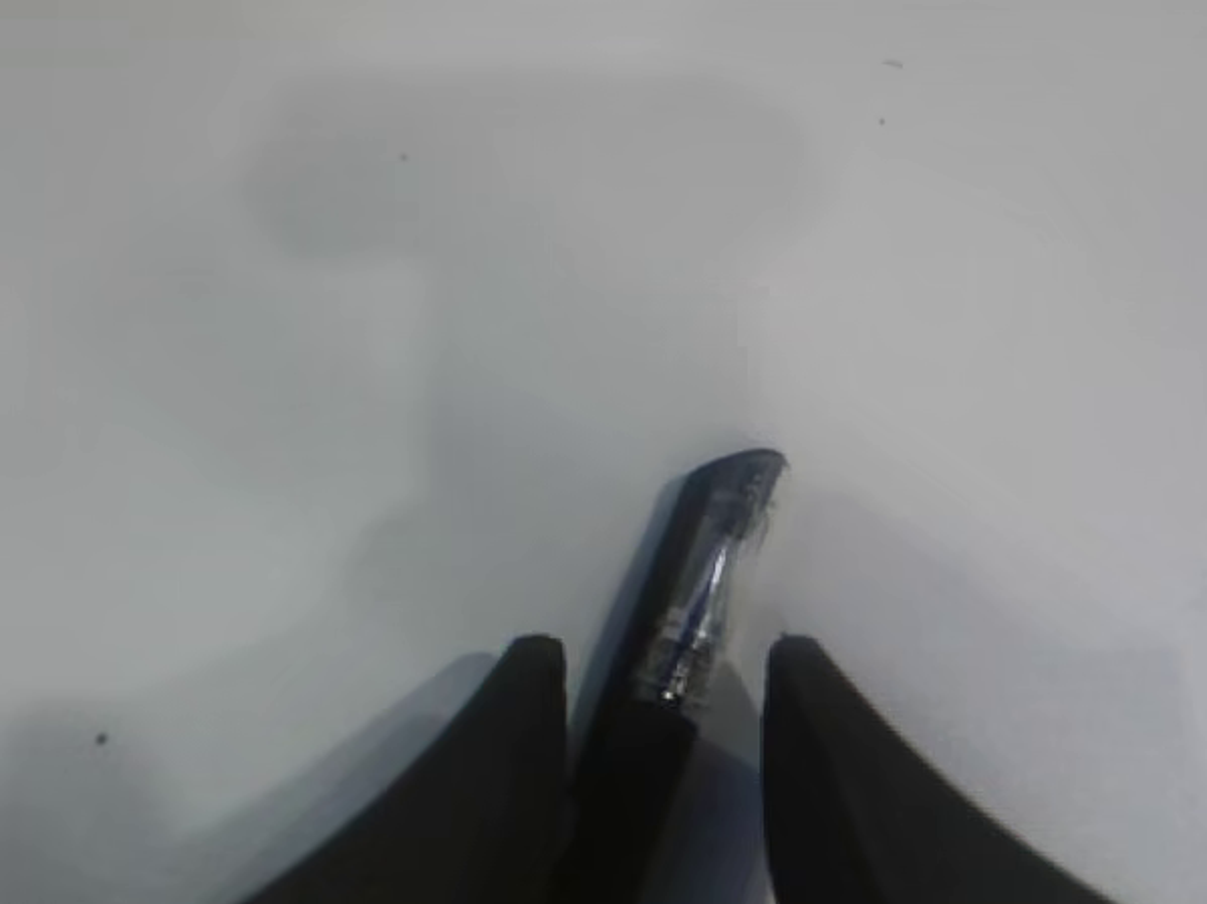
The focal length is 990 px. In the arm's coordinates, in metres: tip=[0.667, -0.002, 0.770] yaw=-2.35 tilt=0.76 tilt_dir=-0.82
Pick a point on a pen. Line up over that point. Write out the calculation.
Pen: at (708, 564)
Spot straight below the gripper: (665, 709)
Error right in the picture ≈ 0.006 m
Error up in the picture ≈ 0.018 m
Picture right, in the arm's axes = (cos(yaw), sin(yaw)) = (cos(-2.35), sin(-2.35)) = (-0.703, -0.711)
Picture up, in the arm's axes = (-sin(yaw), cos(yaw)) = (0.711, -0.703)
Move = error right · picture right + error up · picture up = 0.006 · (-0.703, -0.711) + 0.018 · (0.711, -0.703) = (0.009, -0.017) m
Target = tip + move = (0.667, -0.002) + (0.009, -0.017) = (0.676, -0.019) m
Length of the move = √(0.009² + (-0.017)²) = 0.019 m
Already lined up (within 0.02 m)? 0.019 < 0.02, so yes
